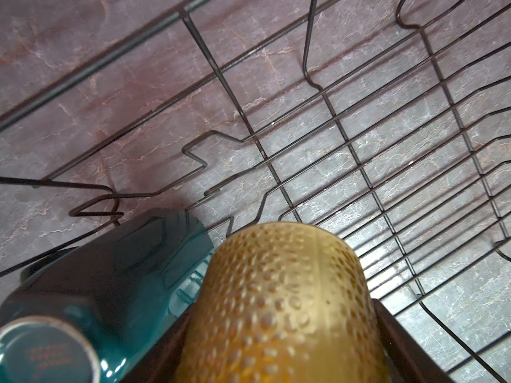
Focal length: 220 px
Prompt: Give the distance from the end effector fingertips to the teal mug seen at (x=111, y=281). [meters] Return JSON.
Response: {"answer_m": 0.08}

